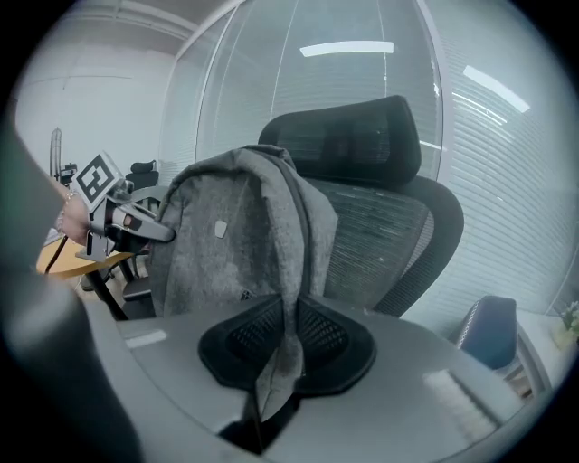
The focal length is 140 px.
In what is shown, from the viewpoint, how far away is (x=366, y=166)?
209 mm

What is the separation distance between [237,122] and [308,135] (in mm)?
432

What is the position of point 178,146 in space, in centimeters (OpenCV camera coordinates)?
(-83.6, -62.2, 75.8)

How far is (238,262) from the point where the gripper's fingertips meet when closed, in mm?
71

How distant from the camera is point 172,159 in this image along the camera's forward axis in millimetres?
856

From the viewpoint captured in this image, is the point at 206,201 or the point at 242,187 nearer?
the point at 242,187

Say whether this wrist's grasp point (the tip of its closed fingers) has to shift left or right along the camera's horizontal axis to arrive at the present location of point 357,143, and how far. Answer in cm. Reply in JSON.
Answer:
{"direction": "right", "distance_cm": 12.8}

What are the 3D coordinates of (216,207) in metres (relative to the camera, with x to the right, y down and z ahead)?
(-0.097, -0.029, 0.167)

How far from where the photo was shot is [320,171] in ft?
0.93

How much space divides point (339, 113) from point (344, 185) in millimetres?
156

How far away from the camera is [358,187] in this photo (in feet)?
0.81

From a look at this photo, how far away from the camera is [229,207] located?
0.16 m

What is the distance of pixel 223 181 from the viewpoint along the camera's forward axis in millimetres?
161

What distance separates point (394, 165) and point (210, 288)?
1.065ft

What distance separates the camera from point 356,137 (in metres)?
0.20

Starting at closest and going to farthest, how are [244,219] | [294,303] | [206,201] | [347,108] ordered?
[294,303] < [244,219] < [206,201] < [347,108]

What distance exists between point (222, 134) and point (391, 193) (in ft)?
2.38

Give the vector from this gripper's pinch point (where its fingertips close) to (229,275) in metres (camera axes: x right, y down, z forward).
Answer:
(-0.067, 0.002, 0.046)

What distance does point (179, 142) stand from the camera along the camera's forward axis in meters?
0.74

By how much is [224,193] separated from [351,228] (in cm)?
24.1

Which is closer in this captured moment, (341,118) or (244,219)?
(244,219)

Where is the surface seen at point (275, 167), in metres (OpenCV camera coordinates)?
(-0.014, -0.059, 0.122)

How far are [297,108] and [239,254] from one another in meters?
0.48

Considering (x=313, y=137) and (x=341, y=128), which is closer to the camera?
(x=341, y=128)

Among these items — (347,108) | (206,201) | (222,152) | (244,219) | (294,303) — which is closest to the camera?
(294,303)

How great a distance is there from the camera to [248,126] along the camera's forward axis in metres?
0.46
